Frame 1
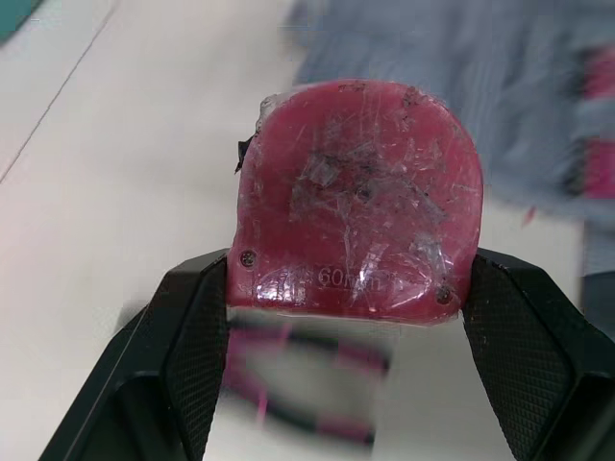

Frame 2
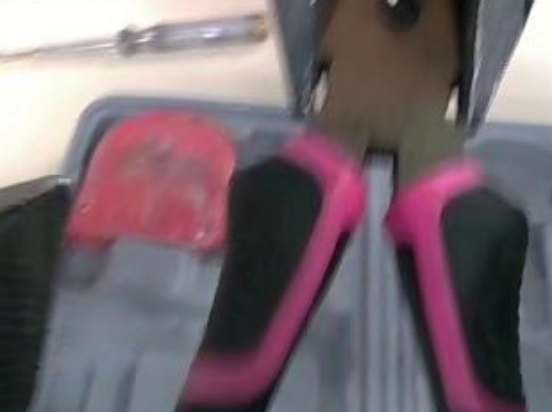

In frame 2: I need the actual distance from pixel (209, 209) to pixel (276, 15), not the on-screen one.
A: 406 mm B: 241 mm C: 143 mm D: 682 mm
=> C
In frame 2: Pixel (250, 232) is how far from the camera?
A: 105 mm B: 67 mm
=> A
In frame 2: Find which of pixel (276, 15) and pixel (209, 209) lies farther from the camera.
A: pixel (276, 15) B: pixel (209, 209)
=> B
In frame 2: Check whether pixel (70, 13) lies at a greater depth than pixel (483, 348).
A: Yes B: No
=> A
